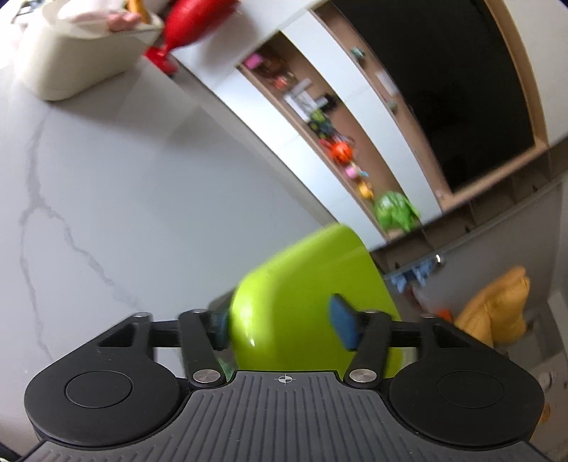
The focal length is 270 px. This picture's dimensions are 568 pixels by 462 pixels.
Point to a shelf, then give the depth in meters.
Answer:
(302, 99), 1.592 meters

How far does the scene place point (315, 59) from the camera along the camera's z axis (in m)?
1.20

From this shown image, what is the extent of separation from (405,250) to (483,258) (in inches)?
37.94

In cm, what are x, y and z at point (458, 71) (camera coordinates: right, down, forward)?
(107.9, -100.5, 113.6)

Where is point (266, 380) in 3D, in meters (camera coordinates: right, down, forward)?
(-0.004, 0.036, 0.059)

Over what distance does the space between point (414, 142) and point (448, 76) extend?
0.55 metres

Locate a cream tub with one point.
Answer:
(78, 60)

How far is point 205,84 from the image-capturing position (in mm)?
1332

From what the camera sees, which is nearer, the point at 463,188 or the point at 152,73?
the point at 152,73

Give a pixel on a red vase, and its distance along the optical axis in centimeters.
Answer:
(185, 28), 85.2 centimeters

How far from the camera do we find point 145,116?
329 millimetres

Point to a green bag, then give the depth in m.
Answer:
(394, 211), 1.858 m

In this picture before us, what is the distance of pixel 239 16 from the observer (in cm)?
103.2

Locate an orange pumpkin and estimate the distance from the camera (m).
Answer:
[342,152], 1.676 m

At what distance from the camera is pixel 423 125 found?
4.769 ft

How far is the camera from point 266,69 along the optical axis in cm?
137.8

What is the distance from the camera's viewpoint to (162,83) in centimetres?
39.2

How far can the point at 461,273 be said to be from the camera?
93.24 inches

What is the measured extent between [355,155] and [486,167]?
1.06m

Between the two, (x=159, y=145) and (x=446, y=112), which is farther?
(x=446, y=112)

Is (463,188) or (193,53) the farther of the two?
(463,188)

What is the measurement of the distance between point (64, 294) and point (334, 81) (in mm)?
1504

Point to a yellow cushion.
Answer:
(497, 305)
